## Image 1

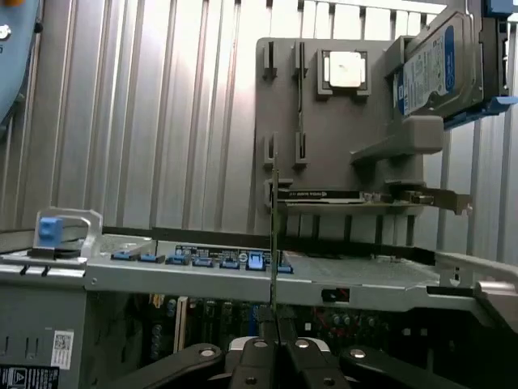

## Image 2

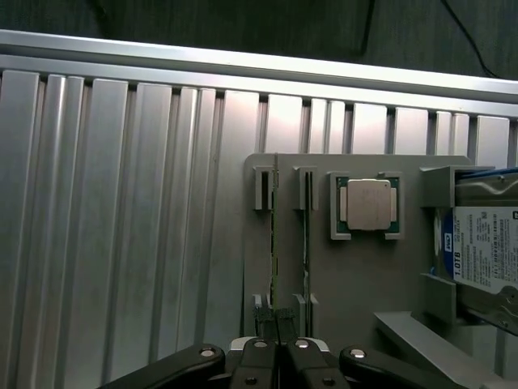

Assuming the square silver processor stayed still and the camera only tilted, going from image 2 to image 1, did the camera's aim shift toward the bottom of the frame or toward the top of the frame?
toward the bottom of the frame
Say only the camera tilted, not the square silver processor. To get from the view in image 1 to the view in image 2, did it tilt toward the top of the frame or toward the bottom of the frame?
toward the top of the frame
